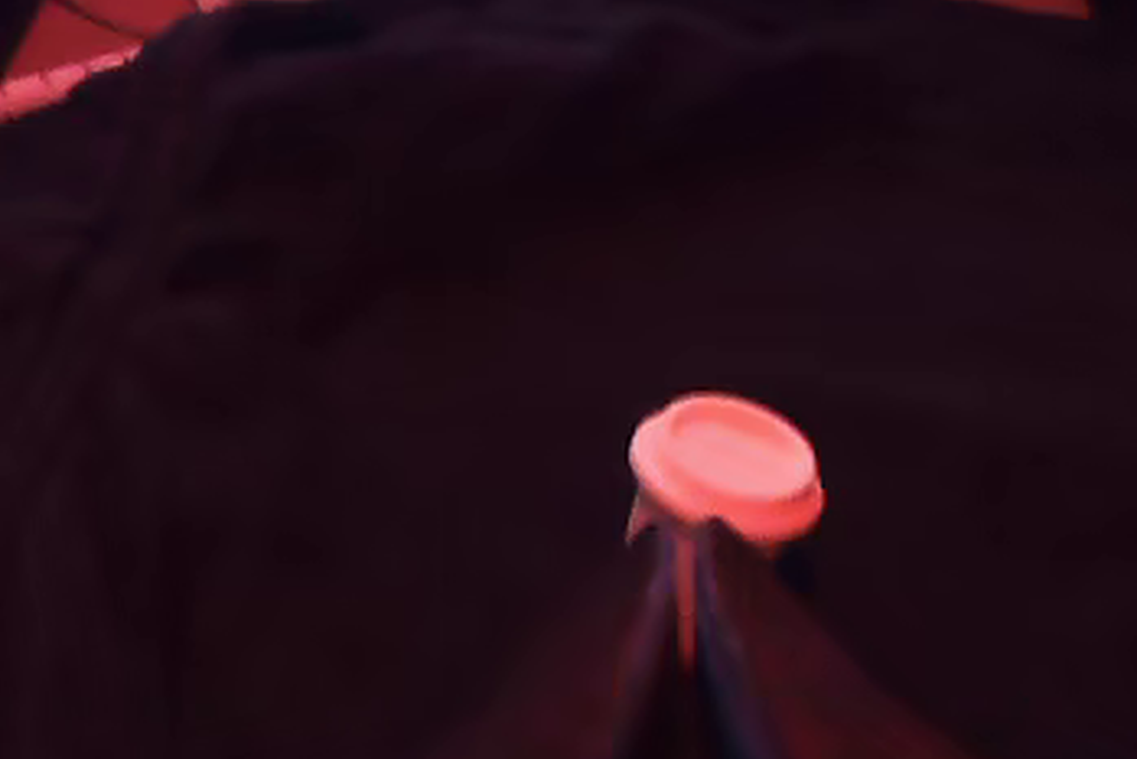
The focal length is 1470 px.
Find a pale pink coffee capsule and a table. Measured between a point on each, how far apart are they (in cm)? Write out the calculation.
Pale pink coffee capsule: at (728, 467), depth ~ 26.7 cm
Table: at (1135, 421), depth ~ 34.7 cm
Offset in the image plane ~ 10.1 cm
Depth offset = 34.7 - 26.7 = 8.0 cm
Distance = sqrt(offset in the image plane**2 + depth offset**2) = sqrt(10.1**2 + 8.0**2) = 12.9 cm
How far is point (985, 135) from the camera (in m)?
0.430
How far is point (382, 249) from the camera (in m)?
0.343
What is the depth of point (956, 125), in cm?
43.0
